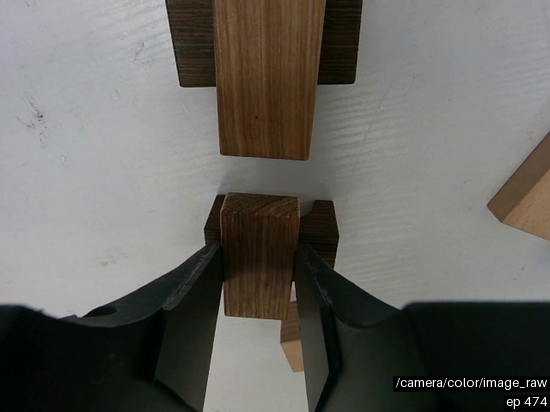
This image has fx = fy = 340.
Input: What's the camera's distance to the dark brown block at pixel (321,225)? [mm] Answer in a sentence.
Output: The depth is 153 millimeters.
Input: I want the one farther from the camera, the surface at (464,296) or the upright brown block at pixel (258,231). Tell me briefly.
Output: the surface at (464,296)
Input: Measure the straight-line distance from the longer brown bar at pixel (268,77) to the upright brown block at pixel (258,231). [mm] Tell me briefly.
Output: Roughly 56 millimeters.
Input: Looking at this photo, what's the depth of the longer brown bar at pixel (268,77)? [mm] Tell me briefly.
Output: Somewhere near 98 millimeters.
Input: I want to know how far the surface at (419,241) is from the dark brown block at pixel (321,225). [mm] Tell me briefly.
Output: Approximately 65 millimeters.
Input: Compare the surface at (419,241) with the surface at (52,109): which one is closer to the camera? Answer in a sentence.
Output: The closer one is the surface at (52,109).
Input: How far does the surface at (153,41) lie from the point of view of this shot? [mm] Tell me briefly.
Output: Roughly 134 millimeters from the viewpoint.
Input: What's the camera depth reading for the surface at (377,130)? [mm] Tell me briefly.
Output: Somewhere near 149 millimeters.
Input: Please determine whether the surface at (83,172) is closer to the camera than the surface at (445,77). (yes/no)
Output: No.
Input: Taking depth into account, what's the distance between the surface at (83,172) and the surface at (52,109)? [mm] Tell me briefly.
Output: Estimated: 32 millimeters.
